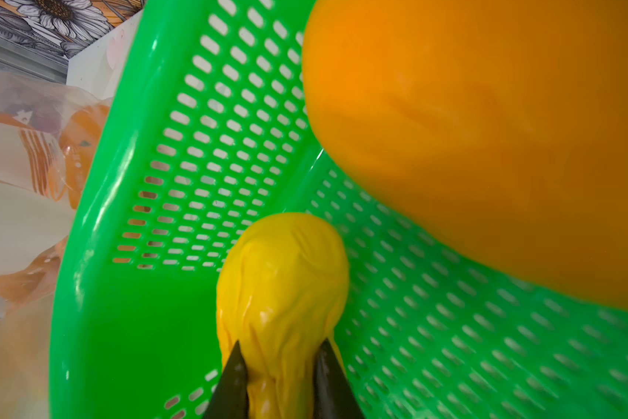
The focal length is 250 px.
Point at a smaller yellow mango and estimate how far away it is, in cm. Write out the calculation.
Location: (283, 282)
Opposite edges: (216, 315), (340, 317)
Span in pixels = sqrt((340 - 216)^2 + (317 - 315)^2) = 124 px
Real span: about 4.3 cm
Distance from the camera = focal length * real span / span in pixels = 250 * 4.3 / 124 = 8.7 cm
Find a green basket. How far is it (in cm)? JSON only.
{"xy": [461, 342], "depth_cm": 10.6}
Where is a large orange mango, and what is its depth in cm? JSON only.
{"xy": [473, 81], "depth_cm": 5.0}
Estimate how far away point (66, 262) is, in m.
0.117
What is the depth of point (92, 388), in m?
0.120
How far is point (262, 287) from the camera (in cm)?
7.9
